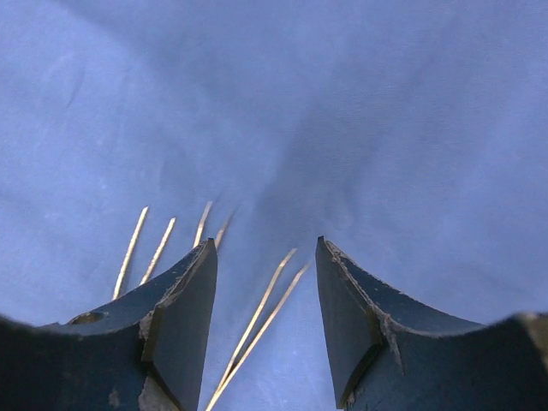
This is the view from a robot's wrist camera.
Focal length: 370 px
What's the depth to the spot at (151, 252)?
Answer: Approximately 7.7 inches.
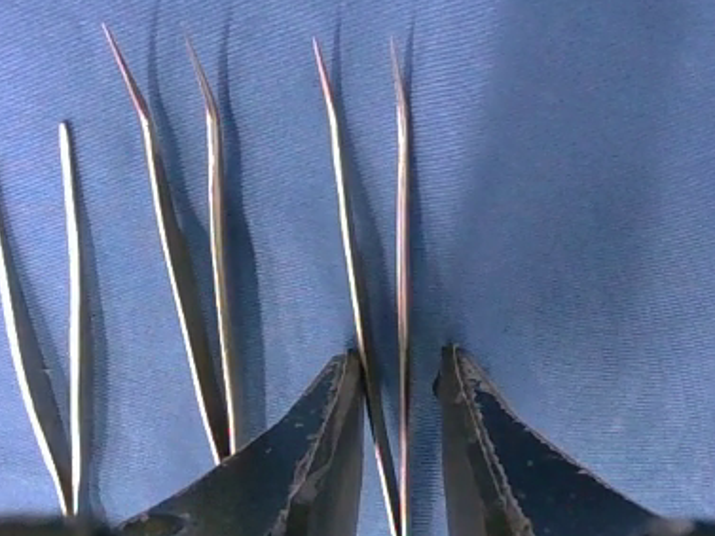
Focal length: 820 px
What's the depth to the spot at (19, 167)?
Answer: Approximately 5.6 inches.
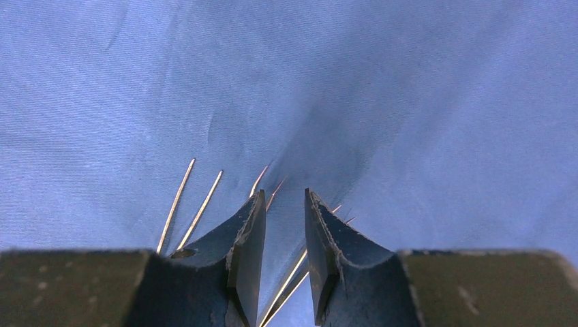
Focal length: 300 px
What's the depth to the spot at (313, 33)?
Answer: Approximately 5.3 inches.
